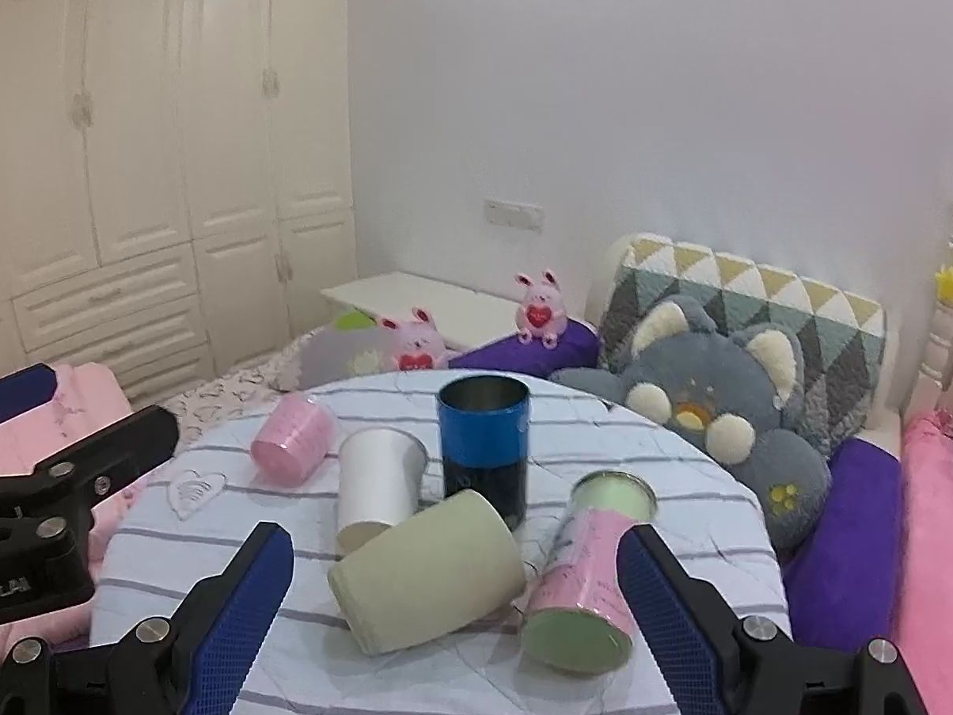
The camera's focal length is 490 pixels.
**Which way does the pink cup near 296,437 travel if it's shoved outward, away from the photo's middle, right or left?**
left

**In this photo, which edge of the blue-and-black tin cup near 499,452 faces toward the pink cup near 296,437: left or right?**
left

